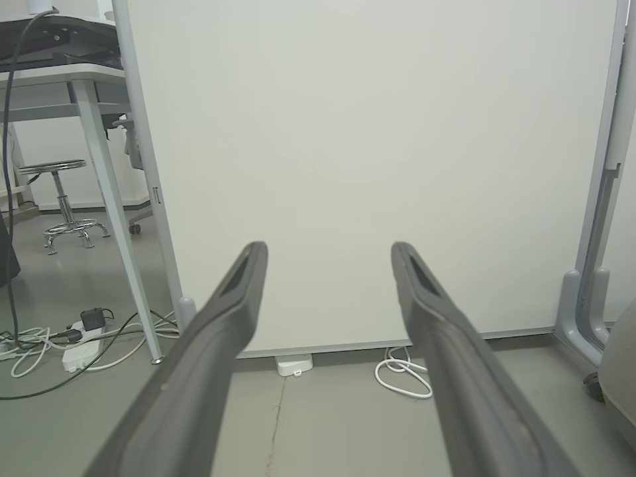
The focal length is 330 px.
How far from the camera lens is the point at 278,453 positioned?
0.669 metres

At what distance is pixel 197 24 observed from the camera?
1.991 feet

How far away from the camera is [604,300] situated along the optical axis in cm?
78.7

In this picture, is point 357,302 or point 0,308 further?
point 0,308

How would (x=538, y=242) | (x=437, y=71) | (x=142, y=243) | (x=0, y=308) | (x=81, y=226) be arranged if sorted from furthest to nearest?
(x=81, y=226) → (x=142, y=243) → (x=0, y=308) → (x=538, y=242) → (x=437, y=71)

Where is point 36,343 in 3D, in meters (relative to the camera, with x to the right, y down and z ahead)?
(-0.892, 0.333, 1.061)

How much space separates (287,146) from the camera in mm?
679

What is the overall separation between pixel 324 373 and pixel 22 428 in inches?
28.75

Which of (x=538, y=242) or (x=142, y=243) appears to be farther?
(x=142, y=243)

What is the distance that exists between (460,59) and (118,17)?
0.661 meters

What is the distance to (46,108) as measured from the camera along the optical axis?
0.843 metres

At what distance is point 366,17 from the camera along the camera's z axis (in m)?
0.592

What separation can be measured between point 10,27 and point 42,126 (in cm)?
290.3

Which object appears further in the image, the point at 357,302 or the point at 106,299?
the point at 106,299

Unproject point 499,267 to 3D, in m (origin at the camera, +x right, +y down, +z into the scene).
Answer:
(0.444, 0.071, 0.768)

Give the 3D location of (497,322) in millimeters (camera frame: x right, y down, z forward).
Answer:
(469, 220, 823)

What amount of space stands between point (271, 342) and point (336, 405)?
0.219 meters

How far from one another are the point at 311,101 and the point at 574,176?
2.003ft

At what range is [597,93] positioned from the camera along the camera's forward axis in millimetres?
625

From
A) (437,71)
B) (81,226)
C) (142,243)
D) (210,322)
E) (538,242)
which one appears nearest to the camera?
(210,322)

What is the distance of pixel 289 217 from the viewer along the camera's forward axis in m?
0.733

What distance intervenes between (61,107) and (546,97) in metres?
1.159

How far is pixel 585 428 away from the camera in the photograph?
0.632 m
